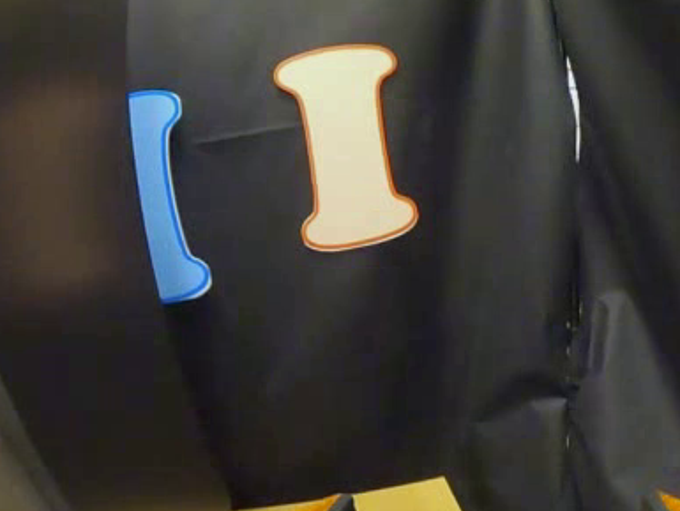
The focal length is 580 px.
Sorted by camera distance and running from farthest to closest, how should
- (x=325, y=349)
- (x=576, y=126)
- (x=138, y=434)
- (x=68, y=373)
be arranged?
(x=325, y=349) → (x=576, y=126) → (x=138, y=434) → (x=68, y=373)

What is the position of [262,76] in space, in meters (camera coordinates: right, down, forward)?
(-0.116, -0.269, 0.729)

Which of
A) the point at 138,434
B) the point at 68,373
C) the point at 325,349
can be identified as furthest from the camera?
the point at 325,349

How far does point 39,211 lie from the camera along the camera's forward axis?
0.321 meters

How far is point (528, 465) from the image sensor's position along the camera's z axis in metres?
0.810

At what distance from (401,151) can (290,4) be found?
288mm

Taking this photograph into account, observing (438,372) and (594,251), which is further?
(438,372)

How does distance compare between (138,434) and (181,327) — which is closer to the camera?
(138,434)

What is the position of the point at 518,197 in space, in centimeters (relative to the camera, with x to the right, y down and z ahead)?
(24.4, -9.3, 74.7)

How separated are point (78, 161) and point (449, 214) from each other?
1.790ft

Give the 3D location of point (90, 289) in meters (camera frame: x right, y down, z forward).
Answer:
(-0.187, 0.026, 0.390)

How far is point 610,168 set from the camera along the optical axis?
25.33 inches

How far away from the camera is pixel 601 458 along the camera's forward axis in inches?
27.92

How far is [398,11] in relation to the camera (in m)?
0.733

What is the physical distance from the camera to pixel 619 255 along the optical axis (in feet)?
2.226

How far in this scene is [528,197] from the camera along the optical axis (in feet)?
2.423

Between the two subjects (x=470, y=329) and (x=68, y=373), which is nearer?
(x=68, y=373)

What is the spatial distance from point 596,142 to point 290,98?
1.354 ft

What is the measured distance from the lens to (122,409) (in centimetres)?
40.0

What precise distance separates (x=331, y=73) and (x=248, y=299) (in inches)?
14.32

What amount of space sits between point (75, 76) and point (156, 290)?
0.828 feet

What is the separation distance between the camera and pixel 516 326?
2.557 feet

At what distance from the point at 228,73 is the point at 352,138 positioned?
20.1 centimetres
